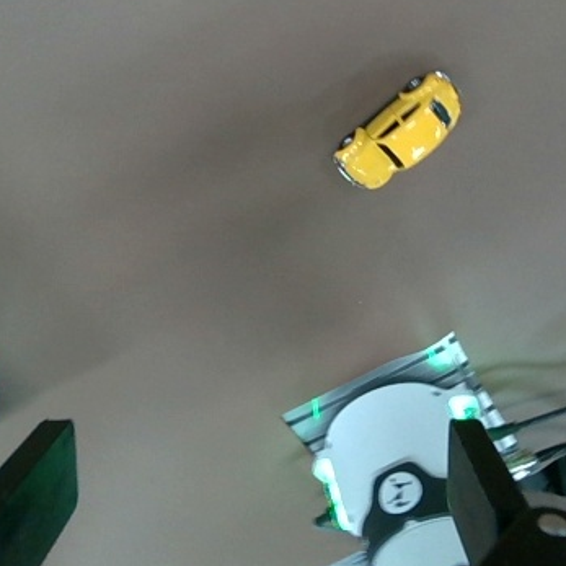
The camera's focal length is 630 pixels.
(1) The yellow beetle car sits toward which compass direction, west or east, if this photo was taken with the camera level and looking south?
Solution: West.
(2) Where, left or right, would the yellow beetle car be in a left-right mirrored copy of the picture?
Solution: Left.
